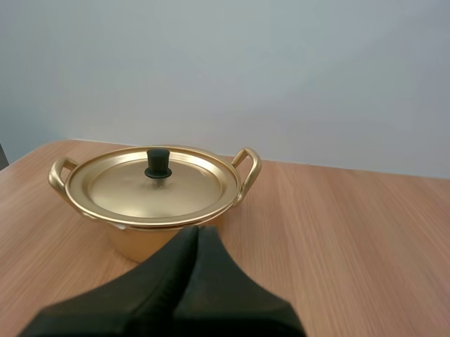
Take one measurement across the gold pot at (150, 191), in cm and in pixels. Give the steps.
Physical span ~ 16.3 cm
Edges: (79, 212), (250, 187)
Span in pixels = sqrt((250 - 79)**2 + (212 - 187)**2) = 173 px
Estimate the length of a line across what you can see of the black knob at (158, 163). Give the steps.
Physical span ~ 3.0 cm
Edges: (158, 149), (158, 178)
Span in pixels = 178 - 149 = 29 px
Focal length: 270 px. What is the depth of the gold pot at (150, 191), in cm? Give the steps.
Depth = focal length * physical span / span in pixels = 270 * 16.3 / 173 = 25.4 cm
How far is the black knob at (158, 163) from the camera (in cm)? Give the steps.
Depth = focal length * physical span / span in pixels = 270 * 3.0 / 29 = 27.9 cm
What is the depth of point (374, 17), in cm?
38.0
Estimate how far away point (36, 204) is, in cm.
34.7
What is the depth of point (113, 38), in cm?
41.3
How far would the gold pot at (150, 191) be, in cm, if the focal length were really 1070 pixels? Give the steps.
Depth = focal length * physical span / span in pixels = 1070 * 16.3 / 173 = 100.8 cm
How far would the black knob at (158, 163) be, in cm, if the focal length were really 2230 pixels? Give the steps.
Depth = focal length * physical span / span in pixels = 2230 * 3.0 / 29 = 230.7 cm
